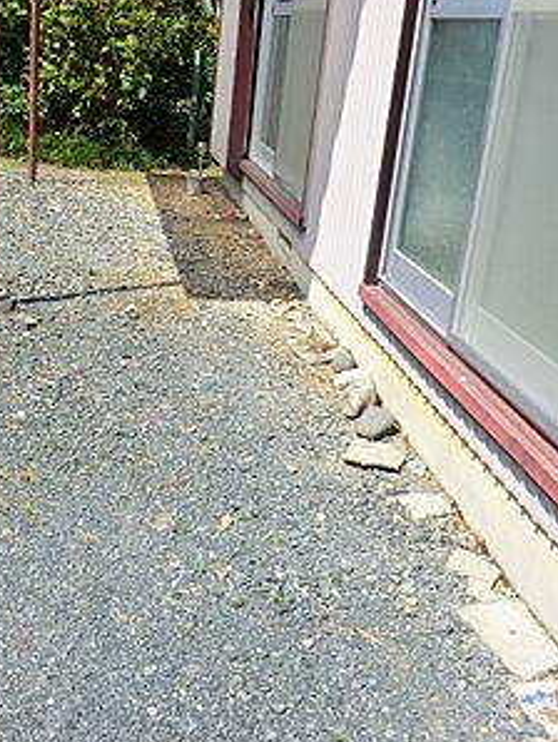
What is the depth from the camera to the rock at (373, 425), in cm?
282.3
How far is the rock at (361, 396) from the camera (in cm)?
297.7
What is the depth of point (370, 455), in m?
2.62
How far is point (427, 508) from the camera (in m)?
2.39
